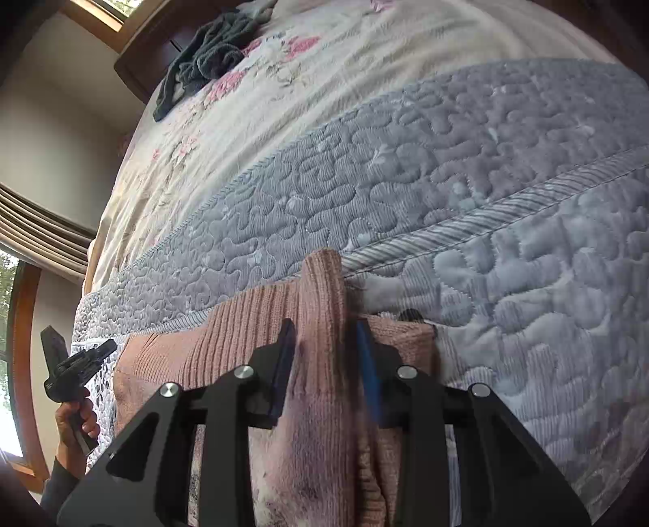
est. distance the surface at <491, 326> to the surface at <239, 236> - 22.5 centimeters.
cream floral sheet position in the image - <244, 122>
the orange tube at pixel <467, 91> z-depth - Orange tube not visible.
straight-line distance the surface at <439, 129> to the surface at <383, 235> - 9.6 centimeters.
